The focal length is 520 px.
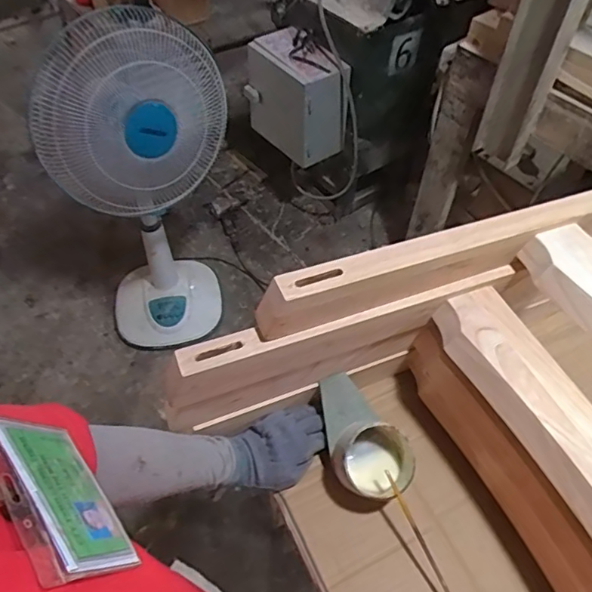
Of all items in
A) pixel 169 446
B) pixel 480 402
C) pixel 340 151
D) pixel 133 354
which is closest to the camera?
pixel 169 446

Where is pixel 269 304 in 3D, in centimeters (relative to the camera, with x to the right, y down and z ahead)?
(-2.5, 0.8, 49.7)

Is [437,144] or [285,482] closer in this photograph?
[285,482]

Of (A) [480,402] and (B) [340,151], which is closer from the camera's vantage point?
(A) [480,402]

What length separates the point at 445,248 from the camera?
0.532 meters

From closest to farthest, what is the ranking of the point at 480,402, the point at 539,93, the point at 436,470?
the point at 480,402
the point at 436,470
the point at 539,93

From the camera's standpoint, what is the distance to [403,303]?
56.4 cm

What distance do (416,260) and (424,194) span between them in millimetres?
1128

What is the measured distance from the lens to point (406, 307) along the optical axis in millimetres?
566

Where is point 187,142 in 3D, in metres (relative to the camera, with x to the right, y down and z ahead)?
(-0.242, -0.343, 1.172)

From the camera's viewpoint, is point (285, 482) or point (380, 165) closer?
point (285, 482)

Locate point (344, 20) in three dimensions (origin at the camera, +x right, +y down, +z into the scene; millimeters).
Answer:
(145, -822, 1567)

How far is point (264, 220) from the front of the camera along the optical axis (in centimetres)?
200.8

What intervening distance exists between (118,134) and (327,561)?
926 millimetres

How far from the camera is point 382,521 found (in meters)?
0.596

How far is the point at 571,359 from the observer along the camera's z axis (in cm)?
73.3

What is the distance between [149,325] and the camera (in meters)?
1.657

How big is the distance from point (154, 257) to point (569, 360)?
4.115ft

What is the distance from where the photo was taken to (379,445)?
619 mm

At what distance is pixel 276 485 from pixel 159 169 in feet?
2.758

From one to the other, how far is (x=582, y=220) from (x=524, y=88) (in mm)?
673

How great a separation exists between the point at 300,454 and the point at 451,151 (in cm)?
111.0

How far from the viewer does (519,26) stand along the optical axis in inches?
42.41
